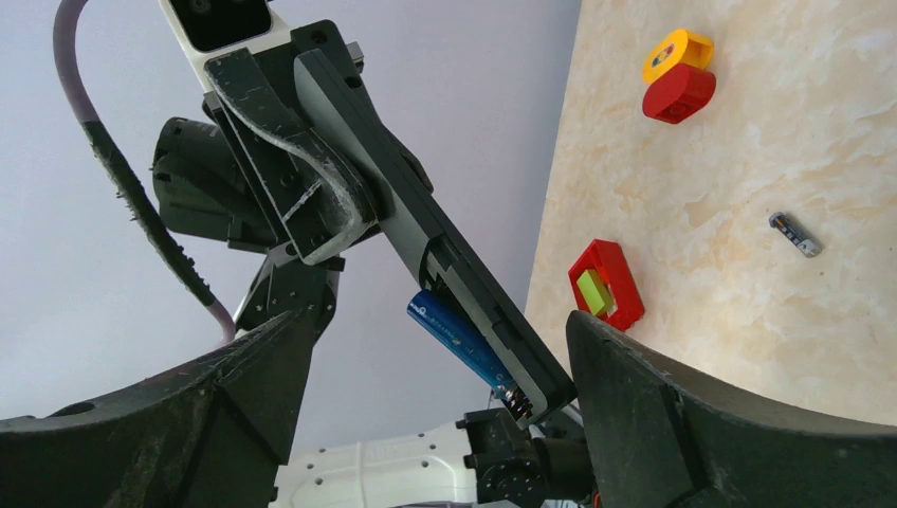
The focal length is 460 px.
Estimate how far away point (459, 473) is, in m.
0.434
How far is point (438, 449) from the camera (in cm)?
44.8
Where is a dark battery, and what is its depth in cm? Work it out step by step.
Position in the image: (780, 221)
Opposite edges: (772, 215), (817, 254)
Size in the image = √((817 − 772)² + (254 − 215)²) = 60 px
True size ≈ 4.0 cm
Depth = focal length × true size ÷ size in the image = 460 × 4.0 ÷ 60 = 30.7 cm
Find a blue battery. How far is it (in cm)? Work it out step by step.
Position in the image: (446, 327)
Opposite edges: (415, 298), (515, 387)
Size in the image = √((515 − 415)² + (387 − 298)²) = 134 px
True size ≈ 4.0 cm
Depth = focal length × true size ÷ size in the image = 460 × 4.0 ÷ 134 = 13.7 cm
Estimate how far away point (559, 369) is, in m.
0.114
